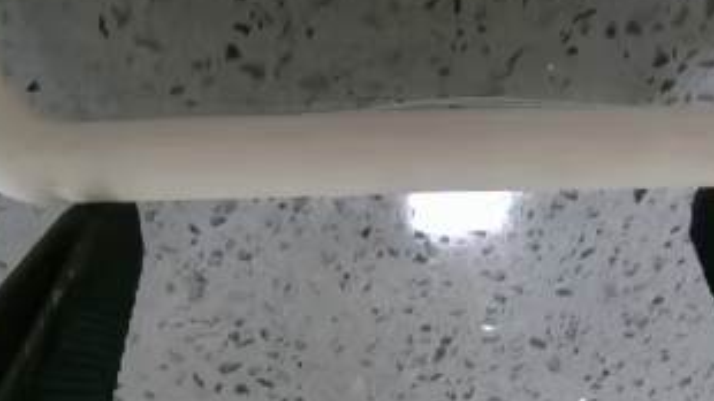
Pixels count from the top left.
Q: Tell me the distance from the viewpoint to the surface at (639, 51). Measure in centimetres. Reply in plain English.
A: Looking through the camera, the surface at (639, 51) is about 14.0 cm away.
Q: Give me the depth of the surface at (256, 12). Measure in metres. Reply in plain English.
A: From the lens, the surface at (256, 12) is about 0.137 m away.
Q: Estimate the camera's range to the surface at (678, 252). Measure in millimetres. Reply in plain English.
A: Along the camera's viewing axis, the surface at (678, 252) is 160 mm out.
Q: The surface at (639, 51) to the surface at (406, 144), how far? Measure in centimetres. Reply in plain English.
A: A straight line from the surface at (639, 51) to the surface at (406, 144) would be 5.9 cm long.
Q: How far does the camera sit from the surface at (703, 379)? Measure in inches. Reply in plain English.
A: The surface at (703, 379) lies at roughly 6.9 in from the camera.
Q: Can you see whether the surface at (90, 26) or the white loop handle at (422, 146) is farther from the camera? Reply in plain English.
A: Comparing how far the surface at (90, 26) and the white loop handle at (422, 146) are from the camera, the farther is the surface at (90, 26).
